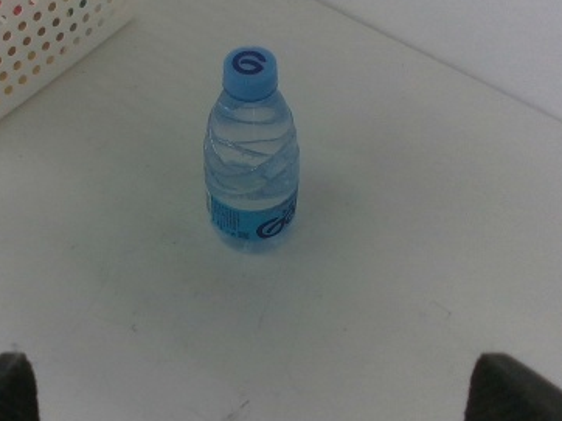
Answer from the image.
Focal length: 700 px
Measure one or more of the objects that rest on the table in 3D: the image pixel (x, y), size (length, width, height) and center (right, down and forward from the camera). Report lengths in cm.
1. blue plastic water bottle: [250, 146], [6.1, 3.6, 17.2], [-1.9, -2.7, 47.0] cm

